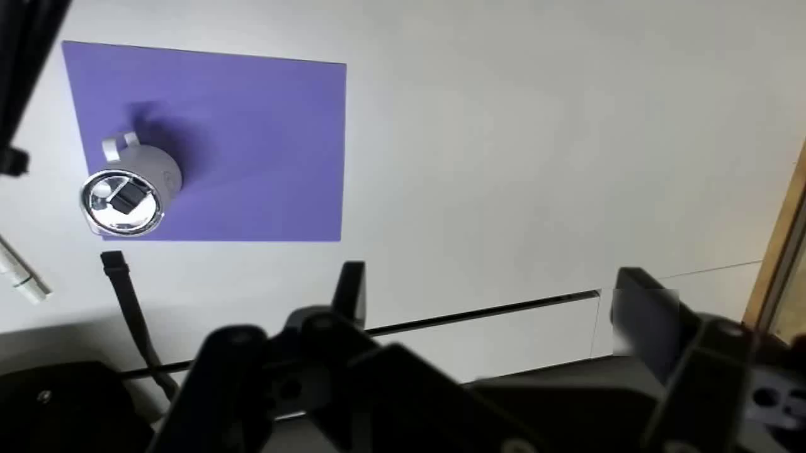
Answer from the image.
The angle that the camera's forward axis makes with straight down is 29°.
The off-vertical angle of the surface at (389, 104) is 90°.
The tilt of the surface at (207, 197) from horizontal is 0°.
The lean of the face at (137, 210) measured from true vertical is 79°.
